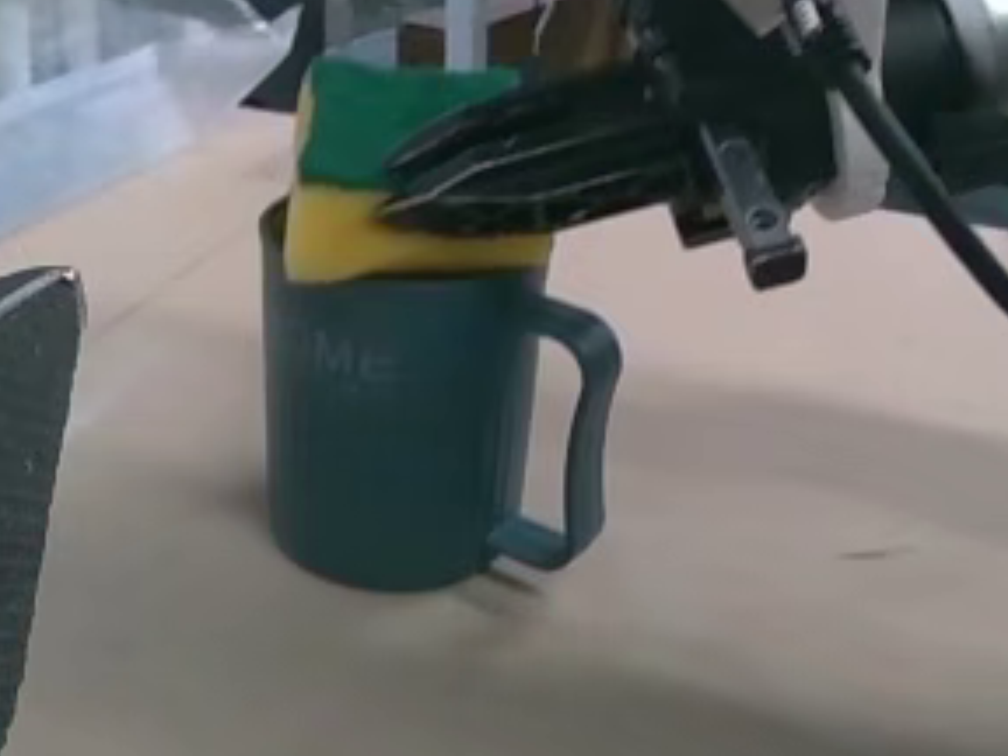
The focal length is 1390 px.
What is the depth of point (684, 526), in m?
0.399
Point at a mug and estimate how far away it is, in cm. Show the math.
Location: (404, 379)
Opposite edges: (267, 397), (610, 397)
Apparent size = 610 − 267 = 343 px
Actual size ≈ 8.8 cm
Depth = focal length × actual size / apparent size = 1390 × 8.8 / 343 = 35.7 cm
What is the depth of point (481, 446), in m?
0.355
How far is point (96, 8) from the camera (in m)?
0.620
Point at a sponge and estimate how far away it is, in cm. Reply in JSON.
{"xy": [362, 110], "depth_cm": 33.6}
